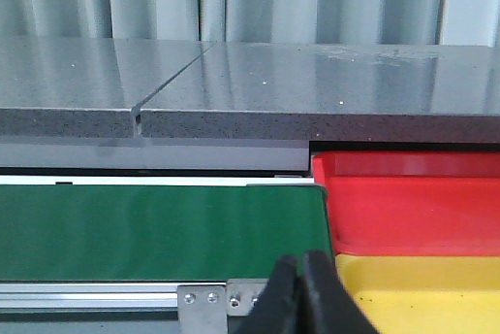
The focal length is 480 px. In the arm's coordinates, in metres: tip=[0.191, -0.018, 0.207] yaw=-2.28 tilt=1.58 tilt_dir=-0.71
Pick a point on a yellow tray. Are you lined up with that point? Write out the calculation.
Yellow tray: pixel (475, 326)
Where the gripper would land, going straight down: below the picture
Error right in the picture ≈ 0.128 m
Error up in the picture ≈ 0.215 m
Picture right, in the arm's axes = (cos(yaw), sin(yaw)) = (cos(-2.28), sin(-2.28)) = (-0.651, -0.759)
Picture up, in the arm's axes = (-sin(yaw), cos(yaw)) = (0.759, -0.651)
Move = error right × picture right + error up × picture up = 0.128 × (-0.651, -0.759) + 0.215 × (0.759, -0.651) = (0.080, -0.237) m
Goal = tip + move = (0.191, -0.018) + (0.080, -0.237) = (0.271, -0.255) m
Distance to move = √(0.080² + (-0.237)²) = 0.250 m
Lined up (within 0.02 m)? 0.250 ≥ 0.02, so no
